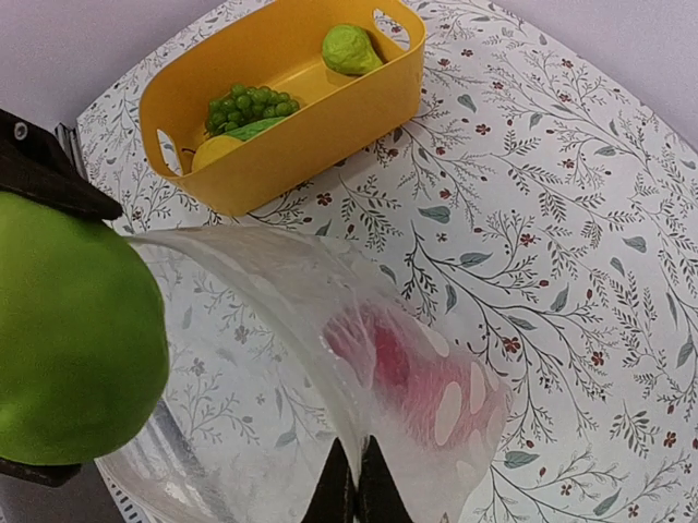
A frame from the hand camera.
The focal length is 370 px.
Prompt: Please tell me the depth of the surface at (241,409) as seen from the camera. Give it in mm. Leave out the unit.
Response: 219

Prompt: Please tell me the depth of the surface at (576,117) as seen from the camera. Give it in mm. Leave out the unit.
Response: 378

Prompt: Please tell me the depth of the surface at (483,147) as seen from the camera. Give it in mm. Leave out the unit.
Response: 387

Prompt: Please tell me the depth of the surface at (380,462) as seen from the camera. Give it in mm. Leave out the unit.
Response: 76

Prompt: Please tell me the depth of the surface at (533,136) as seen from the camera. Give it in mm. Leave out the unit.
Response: 379

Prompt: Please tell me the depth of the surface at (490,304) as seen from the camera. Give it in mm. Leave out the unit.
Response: 329

